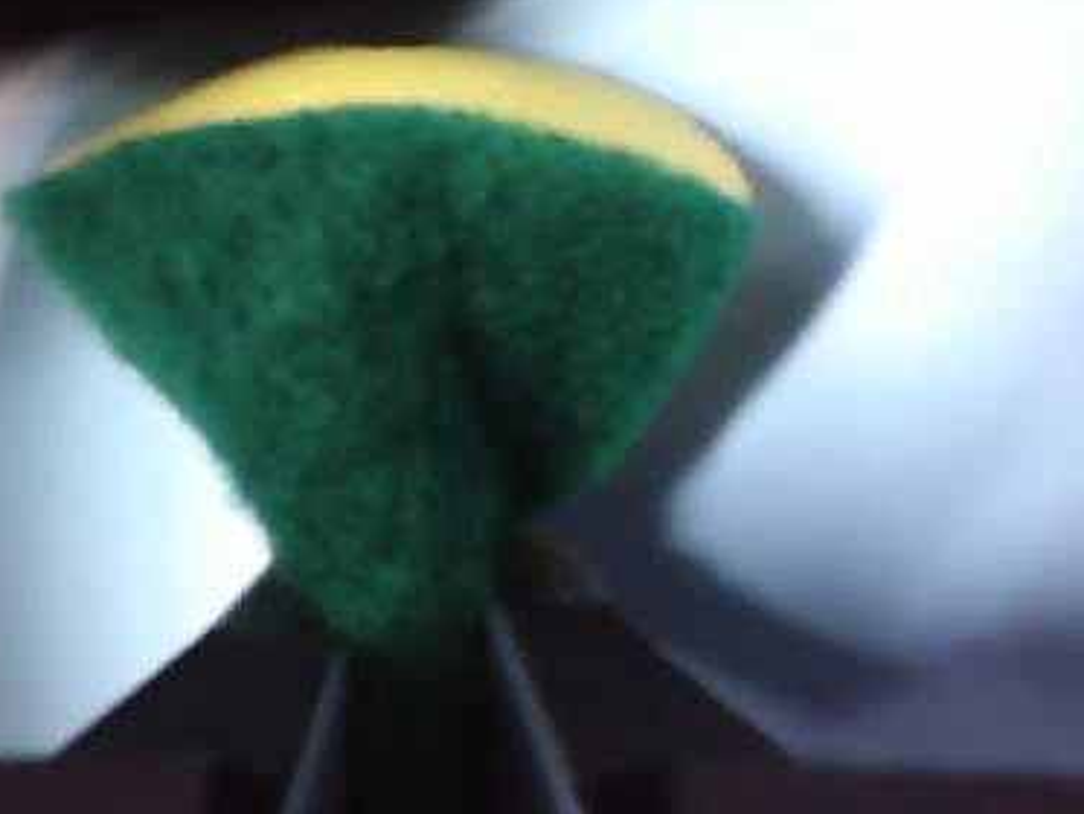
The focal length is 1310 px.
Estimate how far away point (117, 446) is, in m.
0.198
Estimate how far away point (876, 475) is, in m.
0.153
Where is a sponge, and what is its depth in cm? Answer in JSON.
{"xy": [422, 277], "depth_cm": 9.8}
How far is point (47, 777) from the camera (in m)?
0.058
